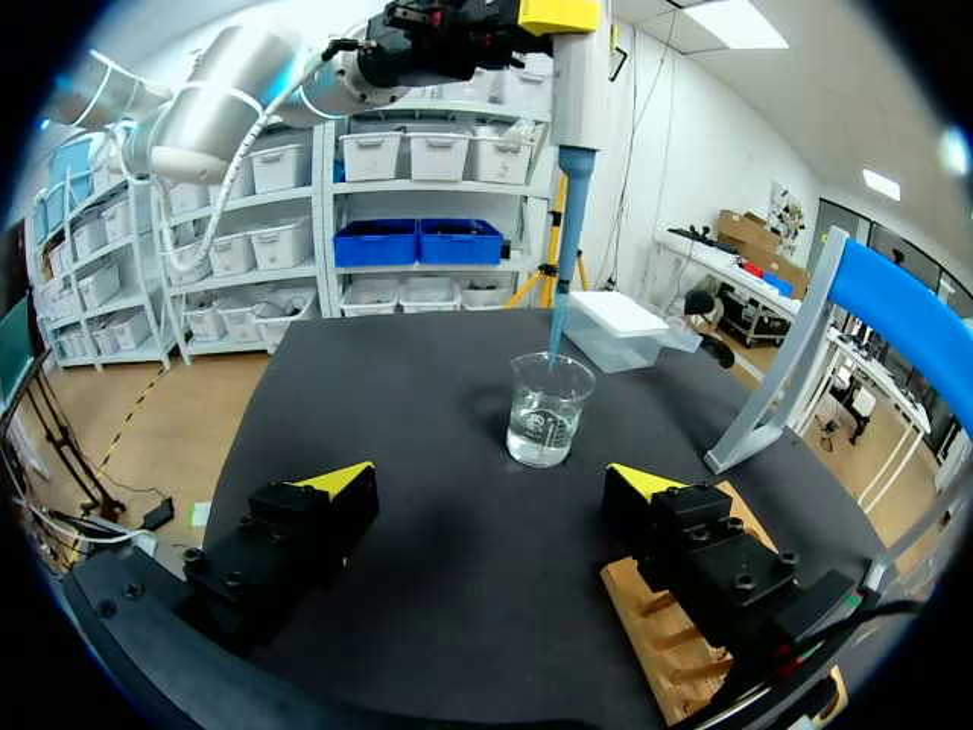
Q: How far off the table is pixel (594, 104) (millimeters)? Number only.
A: 270
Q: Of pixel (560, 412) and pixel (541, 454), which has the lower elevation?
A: pixel (541, 454)
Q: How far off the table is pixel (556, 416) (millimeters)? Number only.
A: 63
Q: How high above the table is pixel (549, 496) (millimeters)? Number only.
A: 0
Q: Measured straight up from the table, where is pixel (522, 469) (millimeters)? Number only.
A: 0
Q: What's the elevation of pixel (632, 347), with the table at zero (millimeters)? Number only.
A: 34
